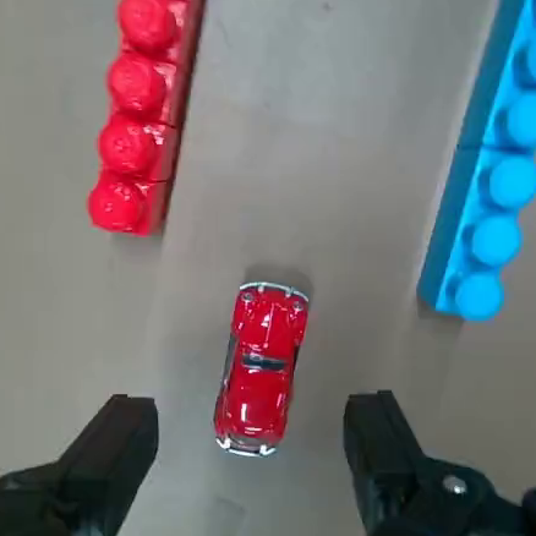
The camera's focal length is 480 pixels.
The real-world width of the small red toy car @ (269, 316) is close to 4.2 centimeters.
